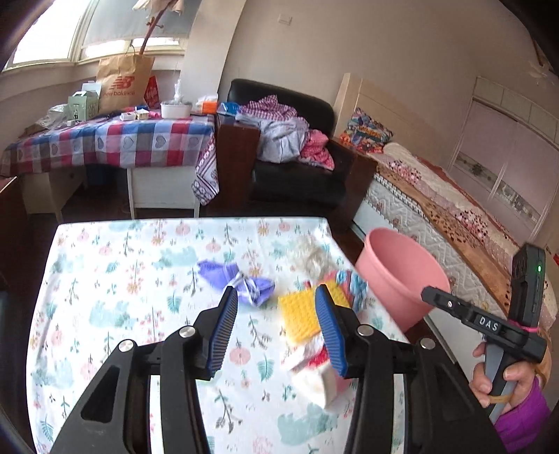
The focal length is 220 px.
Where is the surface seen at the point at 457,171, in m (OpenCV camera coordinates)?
(2.659, -0.978, 2.258)

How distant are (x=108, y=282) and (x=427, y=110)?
2.82m

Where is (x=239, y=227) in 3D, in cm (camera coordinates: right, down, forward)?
(-6.7, -1.8, 36.6)

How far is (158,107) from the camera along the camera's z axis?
1.11 meters

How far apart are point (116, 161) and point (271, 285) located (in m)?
0.92

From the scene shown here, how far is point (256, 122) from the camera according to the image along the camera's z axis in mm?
932

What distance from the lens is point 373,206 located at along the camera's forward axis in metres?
1.23

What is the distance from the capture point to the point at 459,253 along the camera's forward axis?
0.71 m

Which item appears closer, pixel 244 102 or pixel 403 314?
pixel 403 314

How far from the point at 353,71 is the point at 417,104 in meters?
0.88

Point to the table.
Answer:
[105,349]

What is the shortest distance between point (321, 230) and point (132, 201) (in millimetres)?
974

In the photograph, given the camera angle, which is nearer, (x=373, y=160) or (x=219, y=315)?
(x=219, y=315)

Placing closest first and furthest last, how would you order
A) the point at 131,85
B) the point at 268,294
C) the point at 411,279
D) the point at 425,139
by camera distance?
the point at 268,294 → the point at 411,279 → the point at 131,85 → the point at 425,139

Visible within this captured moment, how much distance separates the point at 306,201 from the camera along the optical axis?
113.6 cm

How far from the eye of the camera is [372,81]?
4.622ft

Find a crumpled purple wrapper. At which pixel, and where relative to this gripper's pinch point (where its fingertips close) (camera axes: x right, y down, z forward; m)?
[241, 283], offset (-0.045, 0.022, 0.128)

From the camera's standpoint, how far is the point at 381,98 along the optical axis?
4.720 feet

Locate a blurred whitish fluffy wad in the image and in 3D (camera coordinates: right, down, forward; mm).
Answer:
(311, 255), at (49, 27, 317)

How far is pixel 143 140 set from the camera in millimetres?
711

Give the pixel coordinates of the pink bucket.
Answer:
[402, 276]
